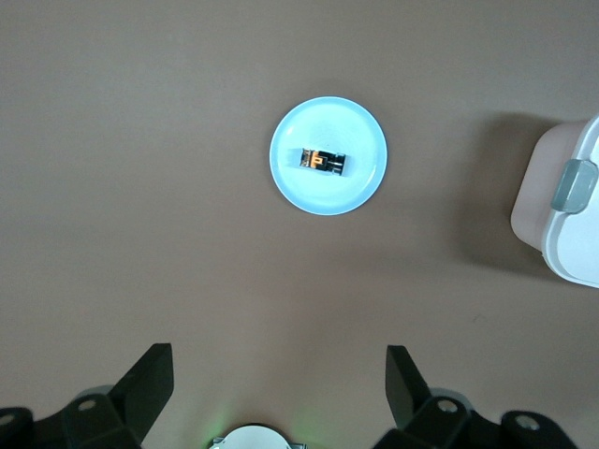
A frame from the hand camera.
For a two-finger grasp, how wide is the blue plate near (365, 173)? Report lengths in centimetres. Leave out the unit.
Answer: 18.8
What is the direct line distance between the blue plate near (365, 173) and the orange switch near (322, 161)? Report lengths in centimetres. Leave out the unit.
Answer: 8.0
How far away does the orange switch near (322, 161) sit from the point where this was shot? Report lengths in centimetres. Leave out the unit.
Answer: 55.8
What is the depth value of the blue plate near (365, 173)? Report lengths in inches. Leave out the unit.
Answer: 23.2
